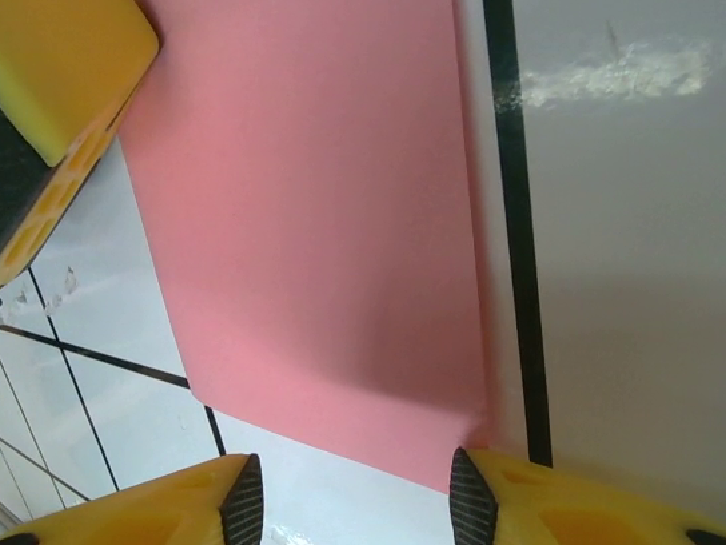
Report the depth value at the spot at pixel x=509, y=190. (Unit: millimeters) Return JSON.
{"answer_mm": 77}
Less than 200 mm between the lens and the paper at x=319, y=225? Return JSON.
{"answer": true}
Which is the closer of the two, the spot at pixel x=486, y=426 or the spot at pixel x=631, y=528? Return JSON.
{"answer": "spot at pixel x=631, y=528"}
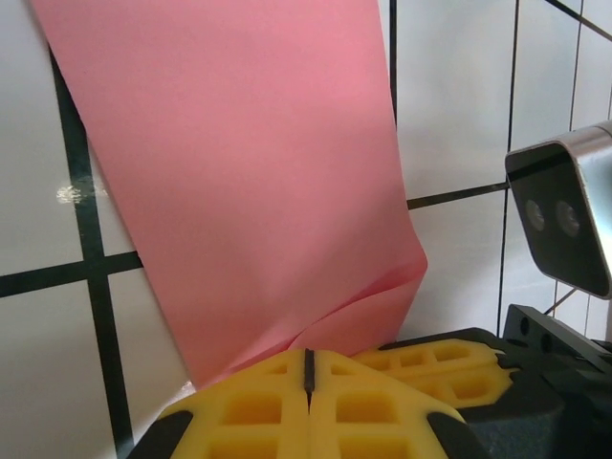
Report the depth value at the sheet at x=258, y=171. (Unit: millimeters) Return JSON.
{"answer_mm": 100}
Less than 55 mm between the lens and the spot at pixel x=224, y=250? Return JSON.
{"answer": false}
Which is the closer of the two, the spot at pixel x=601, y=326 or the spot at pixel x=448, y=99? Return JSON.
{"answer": "spot at pixel x=448, y=99"}
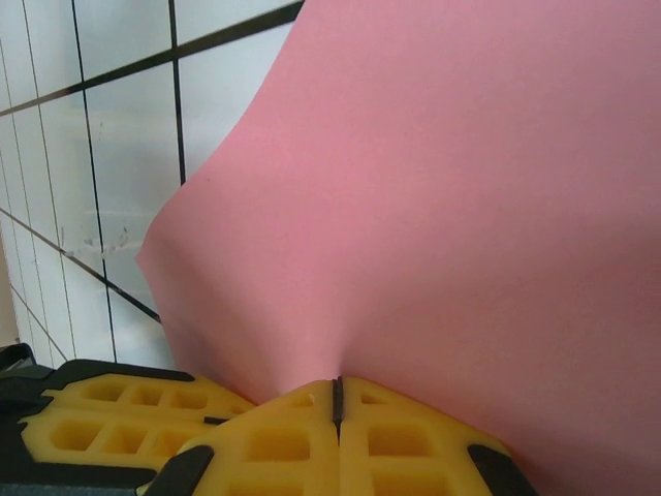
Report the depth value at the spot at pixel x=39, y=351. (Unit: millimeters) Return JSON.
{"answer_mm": 442}
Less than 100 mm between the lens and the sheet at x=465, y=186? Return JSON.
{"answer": true}
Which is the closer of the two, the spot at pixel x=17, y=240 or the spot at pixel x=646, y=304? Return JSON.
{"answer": "spot at pixel x=646, y=304"}
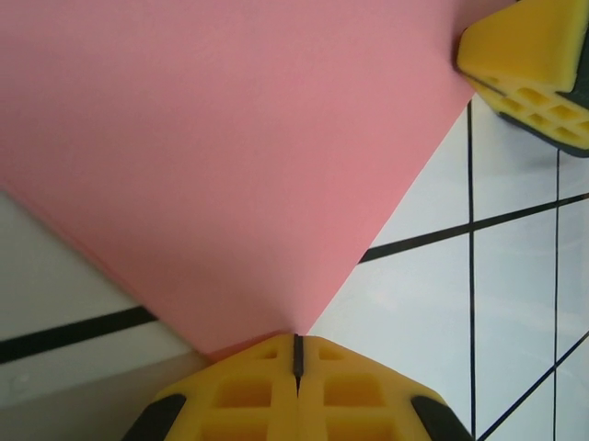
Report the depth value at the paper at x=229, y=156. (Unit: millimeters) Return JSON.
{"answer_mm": 82}
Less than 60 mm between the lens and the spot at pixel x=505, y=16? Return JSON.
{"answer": false}
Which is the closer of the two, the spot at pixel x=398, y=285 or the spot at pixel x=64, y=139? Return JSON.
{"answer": "spot at pixel x=64, y=139"}
